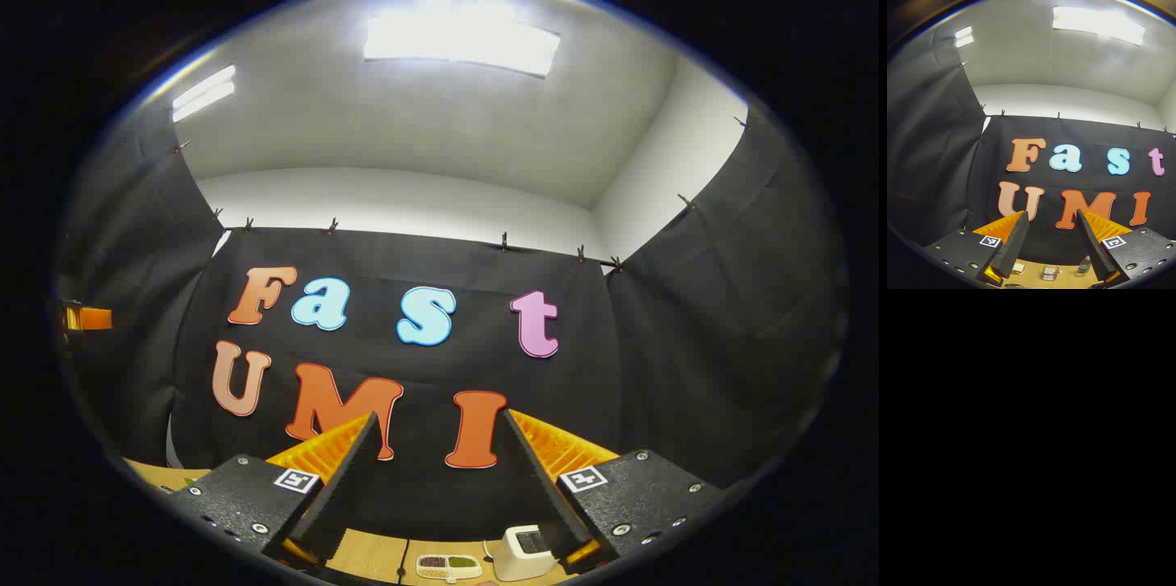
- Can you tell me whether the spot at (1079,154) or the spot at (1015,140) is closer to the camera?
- The spot at (1079,154)
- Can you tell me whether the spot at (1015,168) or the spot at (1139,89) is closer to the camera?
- The spot at (1015,168)
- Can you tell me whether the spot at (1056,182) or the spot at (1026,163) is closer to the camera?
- The spot at (1056,182)
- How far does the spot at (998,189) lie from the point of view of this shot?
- 84.3 cm
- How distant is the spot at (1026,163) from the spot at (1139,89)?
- 247.4 cm
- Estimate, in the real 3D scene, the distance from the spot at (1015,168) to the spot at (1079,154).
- 45.9 cm
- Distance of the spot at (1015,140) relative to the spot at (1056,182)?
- 49.5 cm
